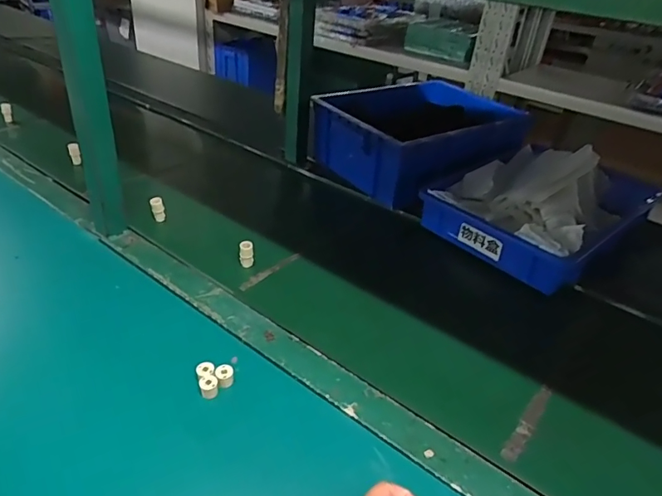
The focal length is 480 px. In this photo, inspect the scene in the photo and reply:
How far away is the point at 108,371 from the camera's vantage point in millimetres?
570

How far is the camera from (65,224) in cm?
79.4

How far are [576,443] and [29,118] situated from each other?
1320mm

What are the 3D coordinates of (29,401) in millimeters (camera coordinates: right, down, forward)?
(-329, 167, 526)

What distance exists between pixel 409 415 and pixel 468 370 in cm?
12.2

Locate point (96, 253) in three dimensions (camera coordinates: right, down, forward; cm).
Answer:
(-35.9, 0.8, 73.7)

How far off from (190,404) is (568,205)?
27.08 inches

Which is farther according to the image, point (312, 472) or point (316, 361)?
point (316, 361)

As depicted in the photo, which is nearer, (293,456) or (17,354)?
(293,456)

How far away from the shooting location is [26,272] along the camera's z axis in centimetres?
69.2

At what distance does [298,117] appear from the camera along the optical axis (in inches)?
39.95

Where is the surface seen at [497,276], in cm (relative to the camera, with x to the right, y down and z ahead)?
(28.4, 4.9, 82.2)

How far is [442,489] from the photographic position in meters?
0.475

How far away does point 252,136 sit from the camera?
2.507 meters

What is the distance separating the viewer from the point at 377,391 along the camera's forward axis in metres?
0.565

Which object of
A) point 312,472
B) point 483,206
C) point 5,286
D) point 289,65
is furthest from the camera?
point 289,65

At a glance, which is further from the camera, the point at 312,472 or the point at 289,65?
the point at 289,65

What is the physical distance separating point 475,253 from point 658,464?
389 millimetres

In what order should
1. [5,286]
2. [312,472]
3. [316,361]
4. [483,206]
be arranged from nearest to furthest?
[312,472]
[316,361]
[5,286]
[483,206]

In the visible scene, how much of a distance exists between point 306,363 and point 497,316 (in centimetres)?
42.8

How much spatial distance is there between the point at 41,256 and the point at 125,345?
0.239 meters

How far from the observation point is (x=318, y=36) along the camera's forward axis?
2.479m

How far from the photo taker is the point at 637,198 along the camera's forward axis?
0.929 meters
